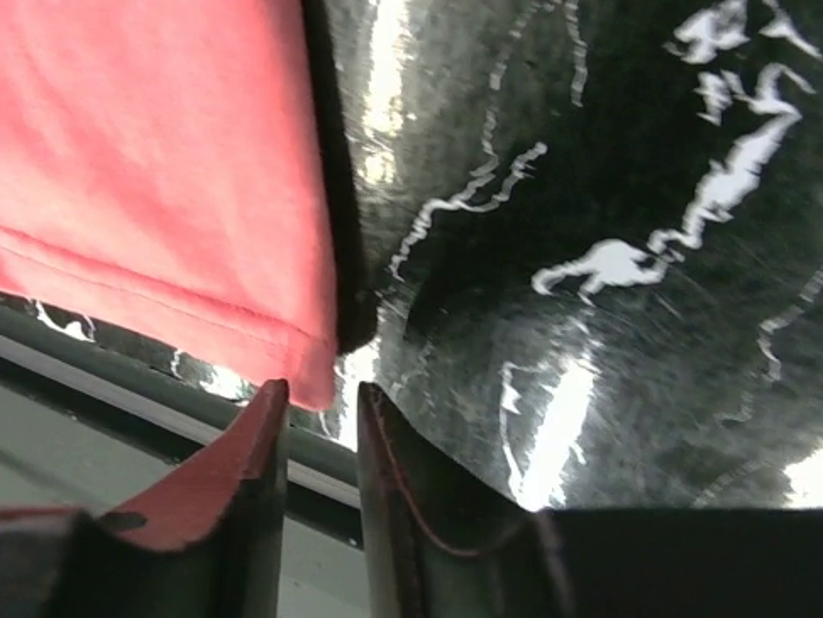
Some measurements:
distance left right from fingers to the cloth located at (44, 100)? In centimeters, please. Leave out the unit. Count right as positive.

-6.4

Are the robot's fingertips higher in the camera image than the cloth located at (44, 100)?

no

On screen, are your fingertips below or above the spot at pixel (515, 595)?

above

